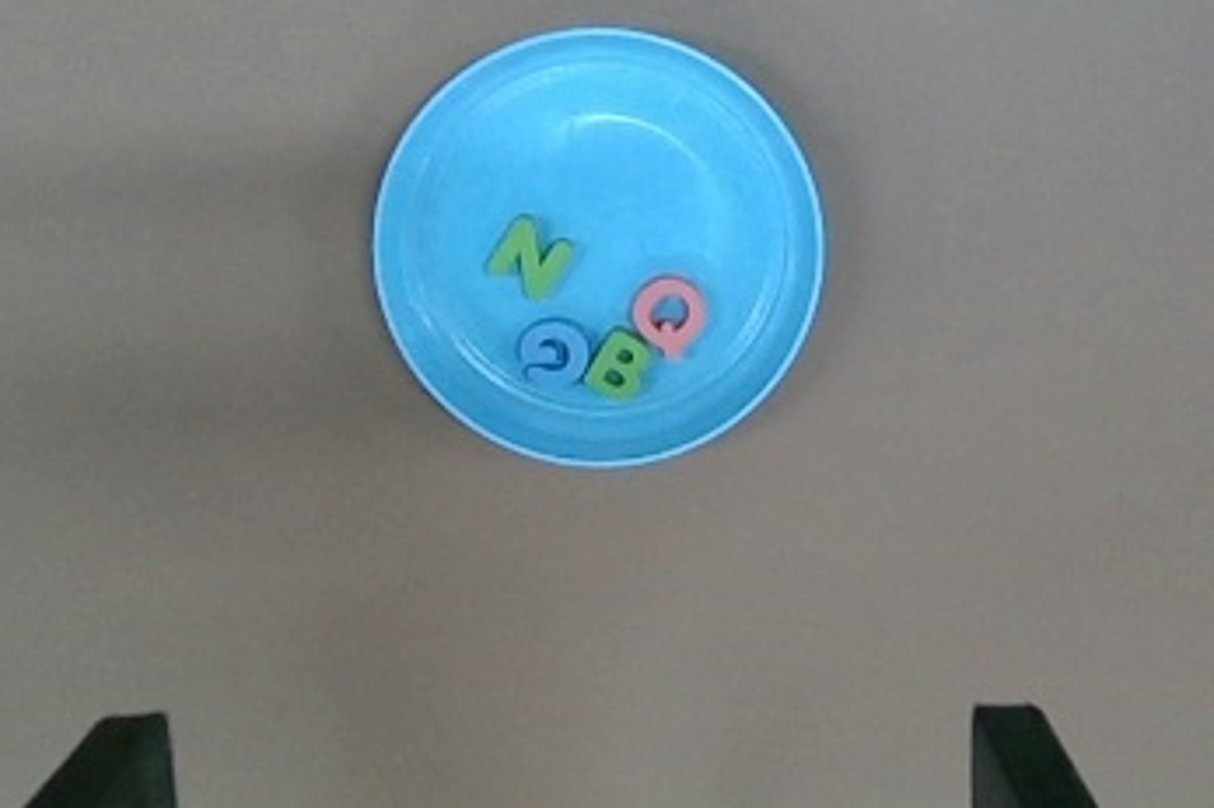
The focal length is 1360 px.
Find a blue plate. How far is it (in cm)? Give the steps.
Location: (603, 124)
Edge pixels: (372, 248), (823, 248)
Span in pixels = 823 - 372 = 451 px
Physical span ~ 19.9 cm
Distance = focal length * physical span / span in pixels = 1360 * 19.9 / 451 = 60.0 cm
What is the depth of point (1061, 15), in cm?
59.8
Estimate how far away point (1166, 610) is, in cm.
65.9
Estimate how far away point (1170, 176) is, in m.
0.613
